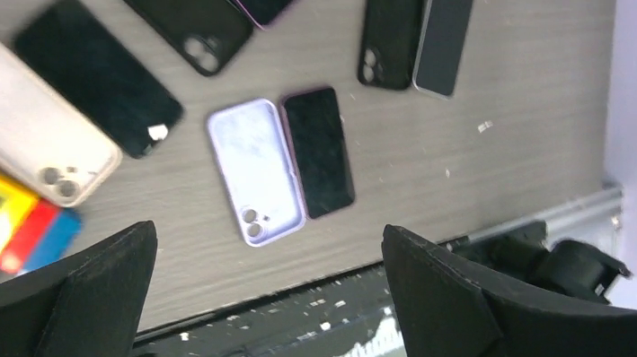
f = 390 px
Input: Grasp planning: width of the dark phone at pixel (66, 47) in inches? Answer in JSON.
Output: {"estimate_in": 2.7}
